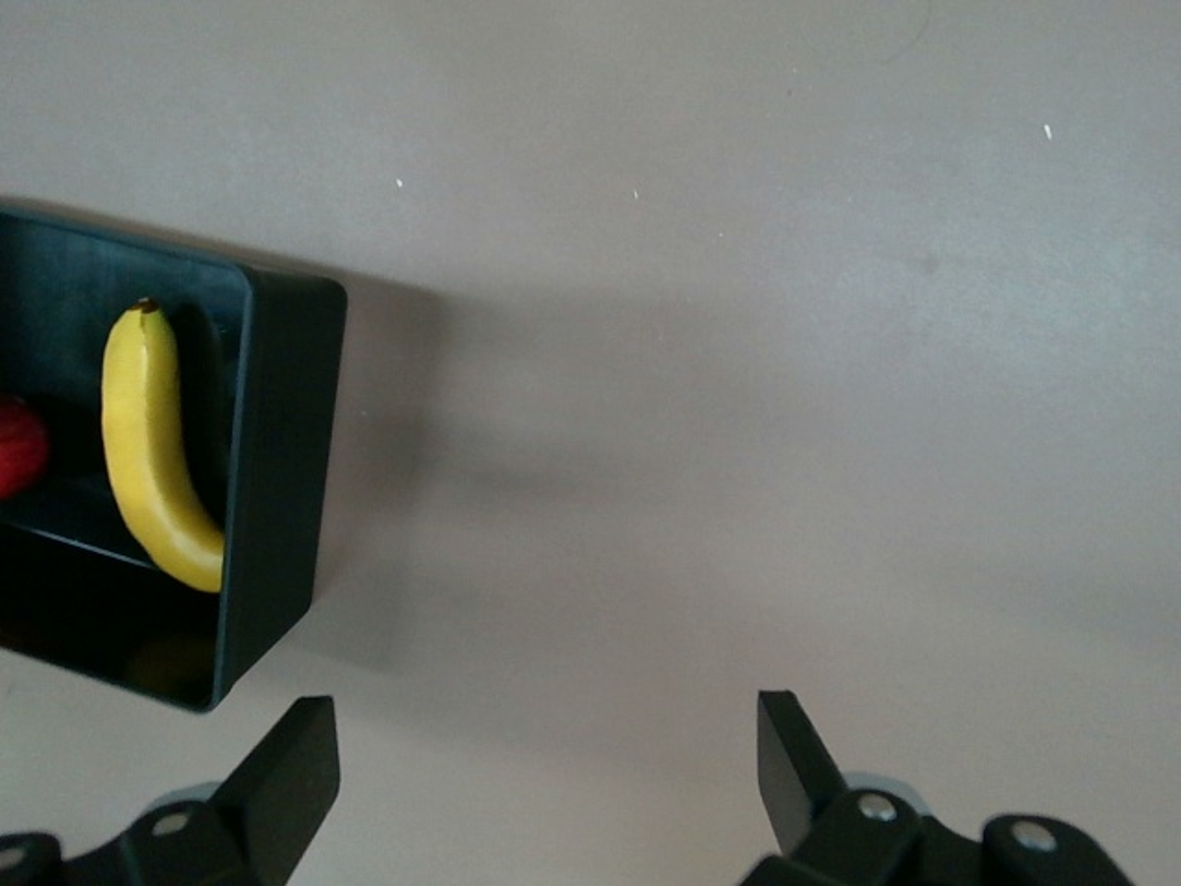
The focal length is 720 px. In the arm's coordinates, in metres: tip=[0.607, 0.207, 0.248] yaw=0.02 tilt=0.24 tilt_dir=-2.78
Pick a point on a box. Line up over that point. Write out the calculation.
Box: at (277, 462)
Where the gripper would land: (669, 466)
Gap right in the image ~ -0.204 m
Gap up in the image ~ 0.009 m
Image right, in the arm's axes = (cos(yaw), sin(yaw)) = (cos(0.02), sin(0.02)) = (1.000, 0.020)
Image up, in the arm's axes = (-sin(yaw), cos(yaw)) = (-0.020, 1.000)
Move = gap right * image right + gap up * image up = -0.204 * (1.000, 0.020) + 0.009 * (-0.020, 1.000) = (-0.204, 0.005) m
New position = tip + move = (0.607, 0.207) + (-0.204, 0.005) = (0.403, 0.212) m
Distance to move = sqrt((-0.204)**2 + 0.005**2) = 0.204 m
Lined up before the move (within 0.02 m)? 0.204 >= 0.02, so no
